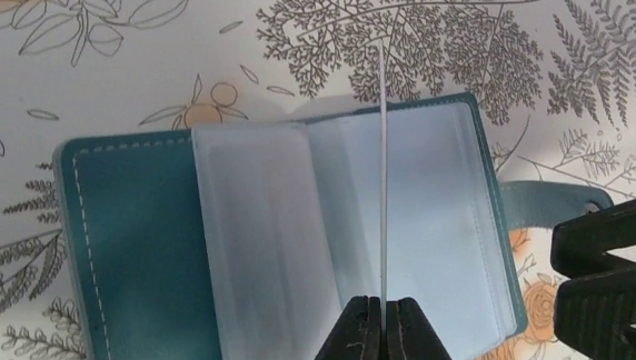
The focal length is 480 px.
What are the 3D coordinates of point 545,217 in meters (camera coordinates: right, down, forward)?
(0.105, 0.017, 0.213)

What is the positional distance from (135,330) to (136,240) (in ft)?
0.078

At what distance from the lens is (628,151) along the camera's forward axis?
0.813 feet

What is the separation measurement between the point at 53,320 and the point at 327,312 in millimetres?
76

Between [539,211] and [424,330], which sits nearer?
[424,330]

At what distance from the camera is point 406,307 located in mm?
85

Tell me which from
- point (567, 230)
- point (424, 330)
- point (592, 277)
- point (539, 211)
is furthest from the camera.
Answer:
point (539, 211)

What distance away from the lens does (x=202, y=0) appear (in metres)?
0.160

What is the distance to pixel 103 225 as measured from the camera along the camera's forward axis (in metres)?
0.138

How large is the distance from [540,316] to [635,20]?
18.9 cm

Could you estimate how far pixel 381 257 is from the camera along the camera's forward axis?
0.531 feet

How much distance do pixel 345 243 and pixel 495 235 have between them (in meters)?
0.067

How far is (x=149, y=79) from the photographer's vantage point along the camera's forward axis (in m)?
0.152

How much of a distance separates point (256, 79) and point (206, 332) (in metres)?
0.081

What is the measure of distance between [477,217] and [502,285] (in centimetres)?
2.9

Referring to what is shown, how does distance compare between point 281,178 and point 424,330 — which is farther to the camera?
point 281,178

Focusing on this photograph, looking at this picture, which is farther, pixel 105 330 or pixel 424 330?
pixel 105 330

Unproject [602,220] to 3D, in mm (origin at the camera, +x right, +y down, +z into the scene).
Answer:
(81, 12, 129)

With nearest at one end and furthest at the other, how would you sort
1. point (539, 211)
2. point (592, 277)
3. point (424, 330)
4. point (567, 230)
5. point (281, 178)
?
point (424, 330), point (592, 277), point (567, 230), point (281, 178), point (539, 211)

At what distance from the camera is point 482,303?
0.181 m

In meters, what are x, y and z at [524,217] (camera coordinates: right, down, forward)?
(0.093, 0.017, 0.209)

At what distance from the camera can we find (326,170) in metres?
0.164

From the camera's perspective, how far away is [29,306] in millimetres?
136
